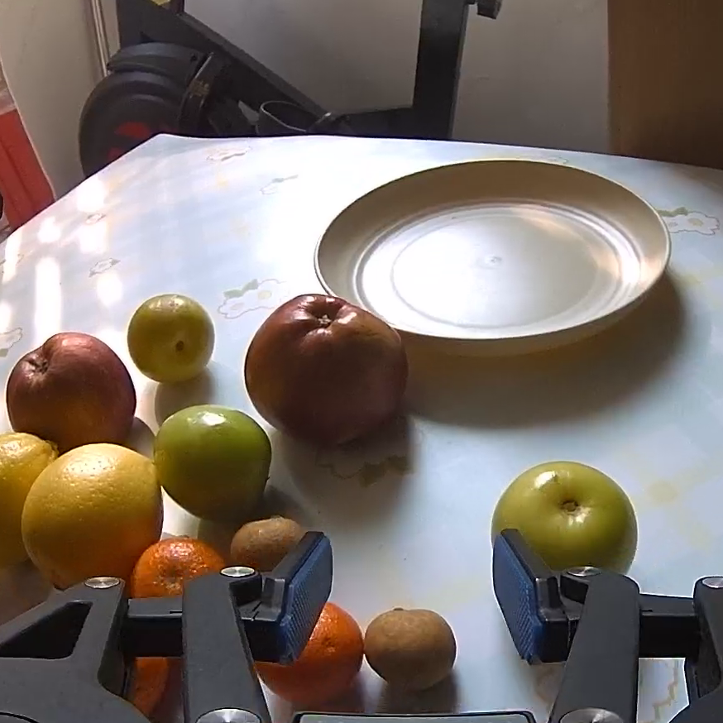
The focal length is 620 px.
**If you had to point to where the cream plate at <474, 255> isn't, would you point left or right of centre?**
Left.

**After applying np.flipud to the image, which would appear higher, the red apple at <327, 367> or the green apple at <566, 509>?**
The green apple.

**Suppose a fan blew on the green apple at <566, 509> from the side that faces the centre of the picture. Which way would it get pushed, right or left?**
Right.

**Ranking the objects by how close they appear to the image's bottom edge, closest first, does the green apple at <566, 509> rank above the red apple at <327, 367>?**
Yes.

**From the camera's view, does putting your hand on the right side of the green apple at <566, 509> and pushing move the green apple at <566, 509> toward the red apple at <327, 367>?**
Yes.

